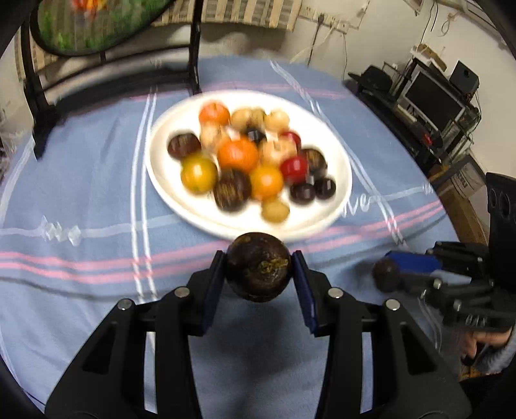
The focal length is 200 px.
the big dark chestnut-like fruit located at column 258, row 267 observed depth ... 10.7 cm
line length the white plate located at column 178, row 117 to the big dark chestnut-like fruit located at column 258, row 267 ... 23.1 cm
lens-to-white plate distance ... 23.8 cm
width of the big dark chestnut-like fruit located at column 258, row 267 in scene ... 3.9 cm
